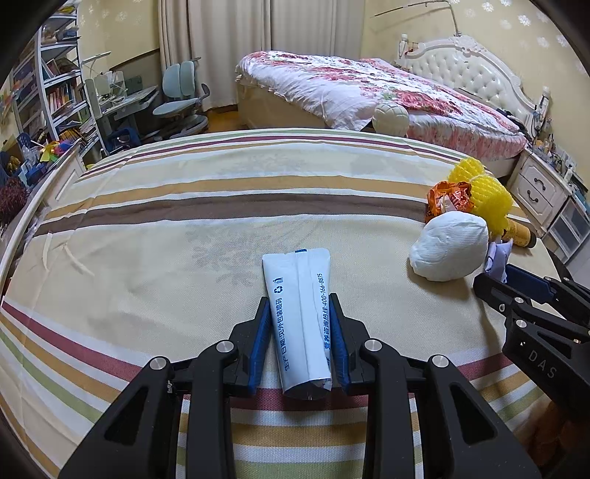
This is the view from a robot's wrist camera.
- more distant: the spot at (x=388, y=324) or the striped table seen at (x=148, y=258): The striped table seen at (x=148, y=258)
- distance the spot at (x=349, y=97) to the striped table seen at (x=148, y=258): 0.609 m
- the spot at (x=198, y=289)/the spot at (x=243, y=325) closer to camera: The spot at (x=243, y=325)
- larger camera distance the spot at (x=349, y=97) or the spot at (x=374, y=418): The spot at (x=349, y=97)
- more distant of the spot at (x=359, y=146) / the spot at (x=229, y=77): The spot at (x=229, y=77)
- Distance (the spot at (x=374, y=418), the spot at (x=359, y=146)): 0.291 m
